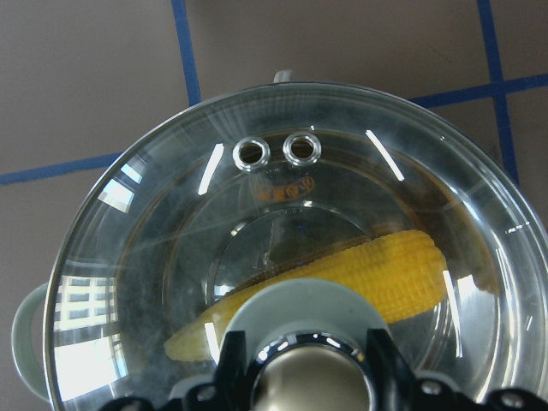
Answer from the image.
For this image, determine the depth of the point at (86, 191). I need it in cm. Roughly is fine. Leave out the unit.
33
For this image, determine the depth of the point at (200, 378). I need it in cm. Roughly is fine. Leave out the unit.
12
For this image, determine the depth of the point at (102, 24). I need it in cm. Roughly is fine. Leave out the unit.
32
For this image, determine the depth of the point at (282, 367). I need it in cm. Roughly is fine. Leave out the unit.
13
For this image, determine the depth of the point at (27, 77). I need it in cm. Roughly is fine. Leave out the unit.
33
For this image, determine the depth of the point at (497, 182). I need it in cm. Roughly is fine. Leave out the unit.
19
